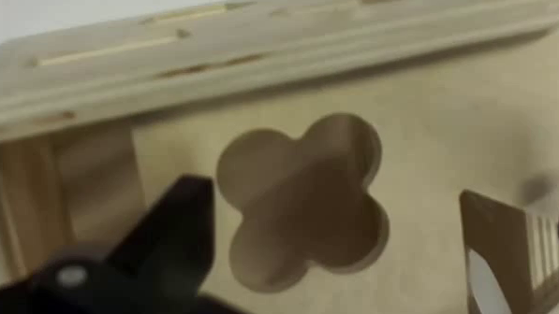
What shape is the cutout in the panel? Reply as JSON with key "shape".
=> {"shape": "four-lobed clover"}
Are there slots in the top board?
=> Yes, there are narrow slots in the top board.
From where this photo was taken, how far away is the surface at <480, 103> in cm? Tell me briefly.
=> 16.9 cm, roughly.
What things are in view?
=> A light wooden box-like structure with openings in it, and dark gripper parts at the left and right edges.
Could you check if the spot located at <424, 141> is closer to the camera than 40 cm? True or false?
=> true
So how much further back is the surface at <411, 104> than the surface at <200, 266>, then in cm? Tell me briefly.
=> It's 2.8 cm deeper.
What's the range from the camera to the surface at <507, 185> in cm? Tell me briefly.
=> Around 17.6 cm.
